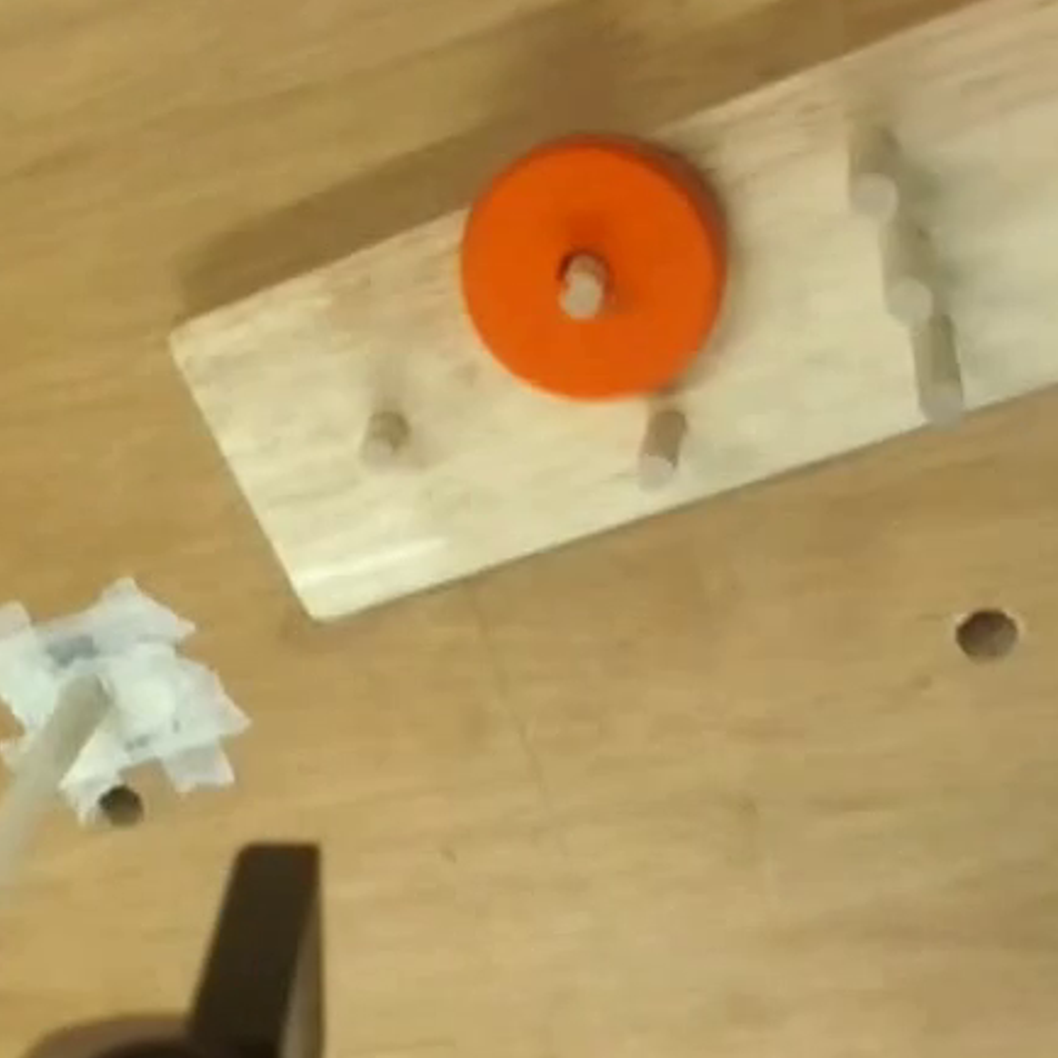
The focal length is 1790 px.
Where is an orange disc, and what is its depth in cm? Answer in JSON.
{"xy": [652, 269], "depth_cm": 24.4}
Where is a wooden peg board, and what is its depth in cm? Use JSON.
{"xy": [795, 281], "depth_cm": 25.7}
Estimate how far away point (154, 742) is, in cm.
33.2
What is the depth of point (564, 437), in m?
0.278
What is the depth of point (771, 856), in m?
0.319
